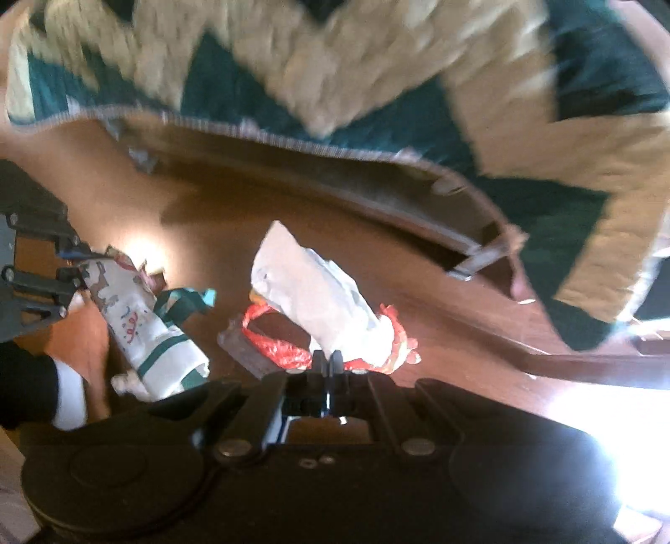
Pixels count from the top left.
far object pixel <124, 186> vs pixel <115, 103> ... pixel <124, 186>
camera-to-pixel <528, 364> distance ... 15.8 inches
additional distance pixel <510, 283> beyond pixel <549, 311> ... 6.3 inches
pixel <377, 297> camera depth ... 17.2 inches
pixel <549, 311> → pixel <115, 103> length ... 22.5 inches
